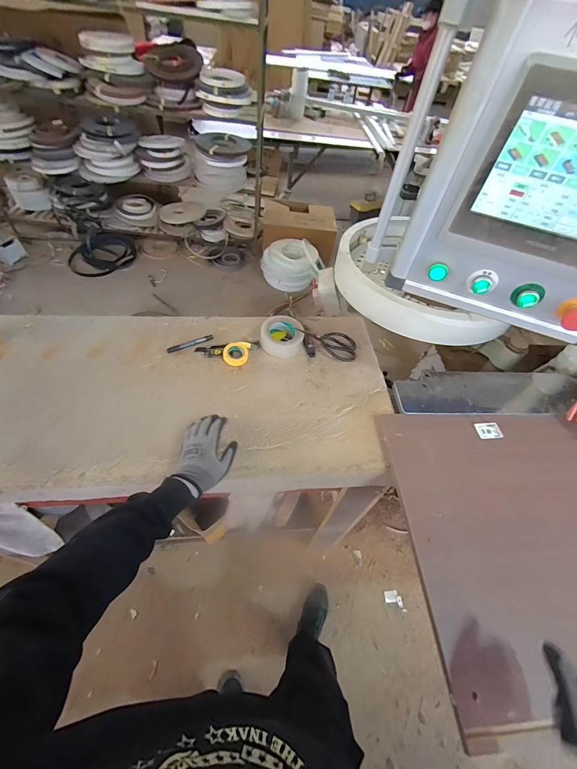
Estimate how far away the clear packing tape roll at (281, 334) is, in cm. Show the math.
Edge pixels: (259, 337), (304, 337)
Actual size ≈ 12.7 cm
Size in the image = 304 - 259 = 45 px
Focal length ≈ 310 px
Depth = focal length · actual size / size in the image = 310 · 12.7 / 45 = 87.5 cm
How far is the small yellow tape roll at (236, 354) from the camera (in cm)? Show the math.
Edge pixels: (222, 354), (249, 354)
Actual size ≈ 7.5 cm
Size in the image = 249 - 222 = 27 px
Depth = focal length · actual size / size in the image = 310 · 7.5 / 27 = 86.1 cm
